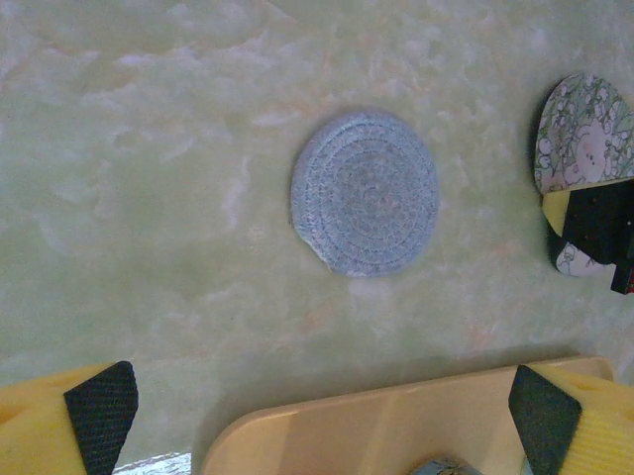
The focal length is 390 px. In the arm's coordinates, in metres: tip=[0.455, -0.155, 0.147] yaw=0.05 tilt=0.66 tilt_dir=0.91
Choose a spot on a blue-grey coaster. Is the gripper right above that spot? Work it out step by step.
Blue-grey coaster: at (364, 188)
Where the gripper would land: (216, 284)
Offset right in the image: about 0.090 m
Offset up in the image: about 0.057 m
Image right, in the arm's axes = (cos(yaw), sin(yaw)) = (cos(0.05), sin(0.05)) = (0.999, 0.050)
Image up, in the arm's axes = (-sin(yaw), cos(yaw)) = (-0.050, 0.999)
Move = offset right * image right + offset up * image up = 0.090 * (0.999, 0.050) + 0.057 * (-0.050, 0.999) = (0.087, 0.061) m
Target = tip + move = (0.455, -0.155) + (0.087, 0.061) = (0.542, -0.094) m
Length of the move = sqrt(0.087^2 + 0.061^2) = 0.106 m
Lined up (within 0.02 m)? 0.106 >= 0.02, so no
